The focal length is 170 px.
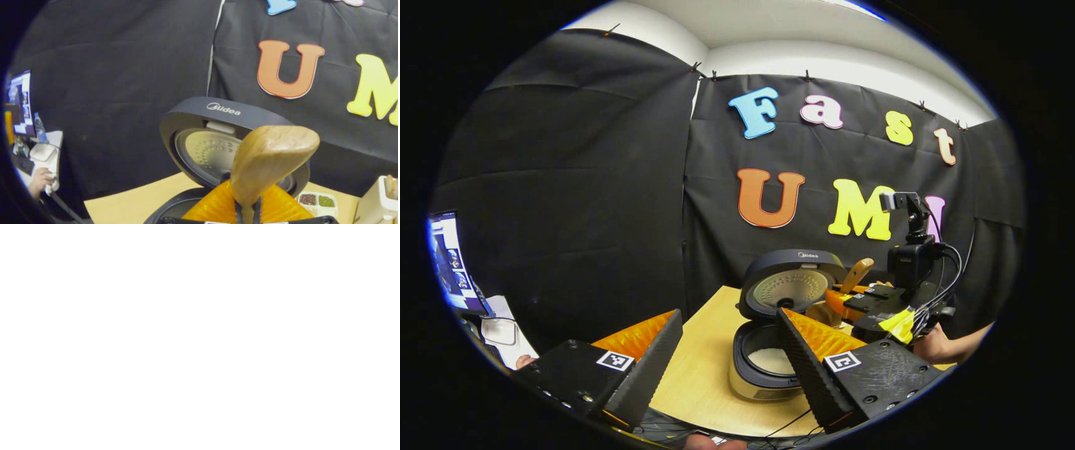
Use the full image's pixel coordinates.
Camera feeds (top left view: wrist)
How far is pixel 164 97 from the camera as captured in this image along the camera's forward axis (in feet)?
3.064

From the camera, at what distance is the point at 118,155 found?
3.185 ft

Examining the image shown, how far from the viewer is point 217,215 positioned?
82mm

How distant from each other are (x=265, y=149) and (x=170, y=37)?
2.977 feet

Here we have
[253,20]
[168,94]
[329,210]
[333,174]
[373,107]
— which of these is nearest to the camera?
[329,210]

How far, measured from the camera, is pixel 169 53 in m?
0.837

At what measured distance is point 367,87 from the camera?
386 mm

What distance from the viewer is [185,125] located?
0.559 feet

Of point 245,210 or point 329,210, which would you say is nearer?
point 245,210

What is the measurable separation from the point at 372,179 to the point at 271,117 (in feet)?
2.496

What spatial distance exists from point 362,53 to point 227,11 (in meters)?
0.732

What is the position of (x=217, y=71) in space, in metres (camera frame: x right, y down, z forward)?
(0.094, -0.261, 0.882)

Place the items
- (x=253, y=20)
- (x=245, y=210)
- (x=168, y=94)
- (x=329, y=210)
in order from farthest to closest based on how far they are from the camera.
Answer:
1. (x=168, y=94)
2. (x=253, y=20)
3. (x=329, y=210)
4. (x=245, y=210)

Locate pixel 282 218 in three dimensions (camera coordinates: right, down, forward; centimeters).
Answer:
(4.3, 7.2, 6.7)

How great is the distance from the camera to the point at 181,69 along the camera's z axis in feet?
2.779

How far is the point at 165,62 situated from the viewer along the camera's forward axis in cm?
86.2

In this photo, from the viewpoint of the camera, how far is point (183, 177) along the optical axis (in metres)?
0.574

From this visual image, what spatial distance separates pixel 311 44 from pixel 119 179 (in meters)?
1.487

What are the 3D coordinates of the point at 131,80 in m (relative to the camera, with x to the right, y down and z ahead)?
(-0.405, -0.201, 0.875)

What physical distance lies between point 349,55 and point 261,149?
0.740 m

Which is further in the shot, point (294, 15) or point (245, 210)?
point (294, 15)

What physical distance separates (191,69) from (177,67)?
8.0cm
